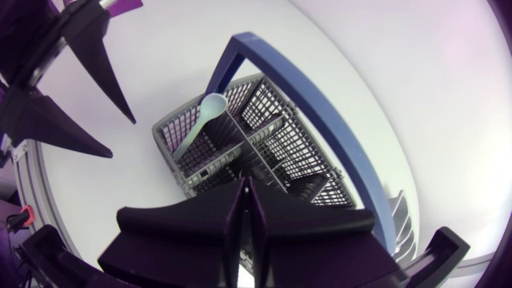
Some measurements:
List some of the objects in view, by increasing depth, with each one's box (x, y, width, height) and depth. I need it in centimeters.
1. light green spoon: [173, 93, 55, 69], 17.5 cm
2. gray plastic cutlery basket: [153, 74, 201, 135], 21.1 cm

